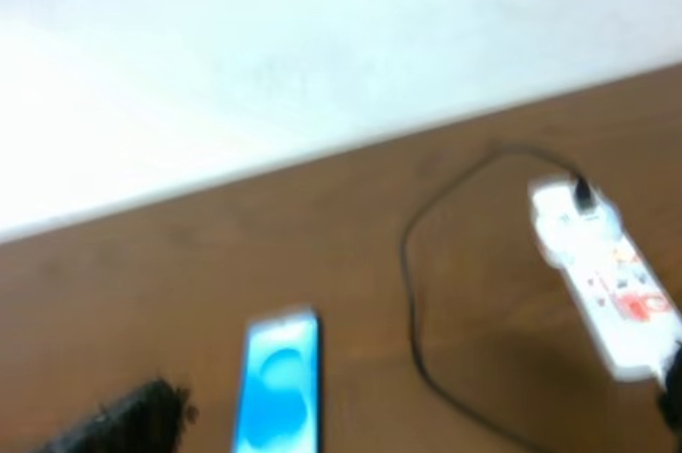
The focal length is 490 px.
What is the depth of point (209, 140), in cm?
65.1
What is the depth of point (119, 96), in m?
0.603
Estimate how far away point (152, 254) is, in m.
0.603
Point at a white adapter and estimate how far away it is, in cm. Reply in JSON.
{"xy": [639, 330], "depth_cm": 36.2}
